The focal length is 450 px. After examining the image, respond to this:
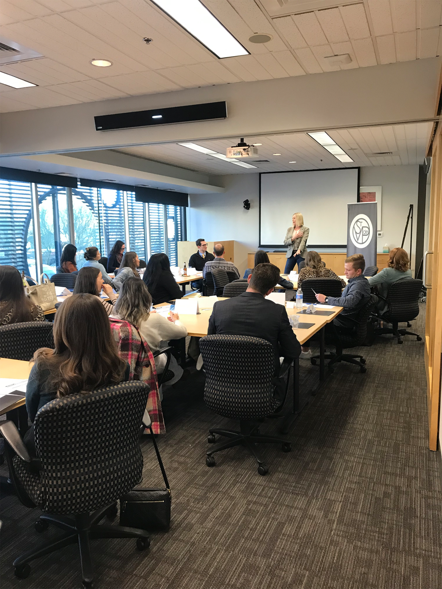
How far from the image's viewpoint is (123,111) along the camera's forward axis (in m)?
4.87

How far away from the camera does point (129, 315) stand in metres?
3.21

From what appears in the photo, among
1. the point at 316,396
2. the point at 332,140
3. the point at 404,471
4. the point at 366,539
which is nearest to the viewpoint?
the point at 366,539

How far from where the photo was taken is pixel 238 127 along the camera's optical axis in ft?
14.6

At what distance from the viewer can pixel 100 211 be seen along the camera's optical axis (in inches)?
377

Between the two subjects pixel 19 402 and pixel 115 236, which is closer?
pixel 19 402

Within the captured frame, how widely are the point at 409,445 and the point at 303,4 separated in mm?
3097

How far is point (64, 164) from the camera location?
22.9 feet

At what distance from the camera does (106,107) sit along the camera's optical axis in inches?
195

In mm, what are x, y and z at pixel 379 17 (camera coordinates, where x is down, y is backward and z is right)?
(-1878, -3021, 1071)

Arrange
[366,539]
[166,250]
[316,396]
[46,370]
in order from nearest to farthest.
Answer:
[46,370] → [366,539] → [316,396] → [166,250]

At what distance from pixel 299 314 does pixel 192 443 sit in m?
1.67

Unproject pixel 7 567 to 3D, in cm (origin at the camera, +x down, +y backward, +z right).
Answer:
(128, -210, -100)

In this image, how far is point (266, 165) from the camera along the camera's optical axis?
10695 mm

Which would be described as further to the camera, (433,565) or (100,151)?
(100,151)

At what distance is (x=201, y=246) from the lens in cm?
950

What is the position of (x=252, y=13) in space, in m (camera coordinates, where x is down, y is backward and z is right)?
(-1.86, -2.96, 0.21)

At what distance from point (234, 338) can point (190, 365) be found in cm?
266

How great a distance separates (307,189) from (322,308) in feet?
25.3

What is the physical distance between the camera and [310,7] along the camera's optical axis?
2869mm

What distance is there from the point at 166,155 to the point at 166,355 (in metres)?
6.40

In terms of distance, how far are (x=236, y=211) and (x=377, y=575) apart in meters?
11.2

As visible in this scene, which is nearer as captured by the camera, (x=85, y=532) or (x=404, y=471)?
(x=85, y=532)
